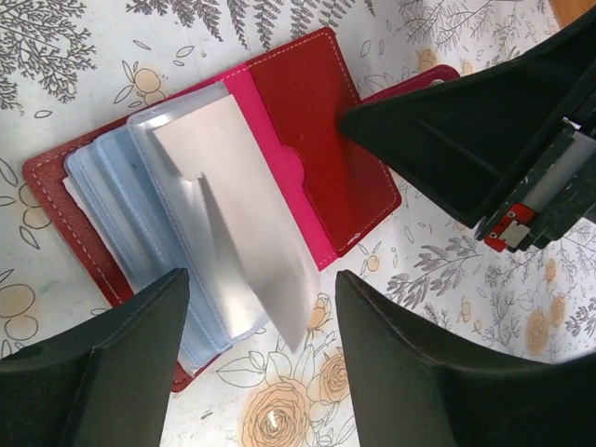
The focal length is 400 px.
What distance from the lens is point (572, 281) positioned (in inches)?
15.29

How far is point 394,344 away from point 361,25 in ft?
0.643

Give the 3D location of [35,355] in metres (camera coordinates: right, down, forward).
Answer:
(-0.047, 0.024, 0.068)

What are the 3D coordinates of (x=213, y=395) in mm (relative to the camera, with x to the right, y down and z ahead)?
(-37, 75, 172)

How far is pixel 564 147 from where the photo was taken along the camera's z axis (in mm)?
141

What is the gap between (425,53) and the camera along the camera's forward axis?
0.852 ft

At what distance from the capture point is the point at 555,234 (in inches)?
5.79

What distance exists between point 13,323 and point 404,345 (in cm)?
12.7

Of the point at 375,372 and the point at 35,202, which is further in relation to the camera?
the point at 35,202

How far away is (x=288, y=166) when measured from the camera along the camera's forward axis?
19.0 centimetres

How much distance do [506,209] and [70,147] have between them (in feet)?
0.527

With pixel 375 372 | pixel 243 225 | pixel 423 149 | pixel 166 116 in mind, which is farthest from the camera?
pixel 423 149

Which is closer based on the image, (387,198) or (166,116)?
(166,116)

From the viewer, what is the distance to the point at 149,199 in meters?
0.140

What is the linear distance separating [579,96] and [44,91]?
18.4cm

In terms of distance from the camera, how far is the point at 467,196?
0.173 meters

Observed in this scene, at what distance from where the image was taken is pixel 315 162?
199mm
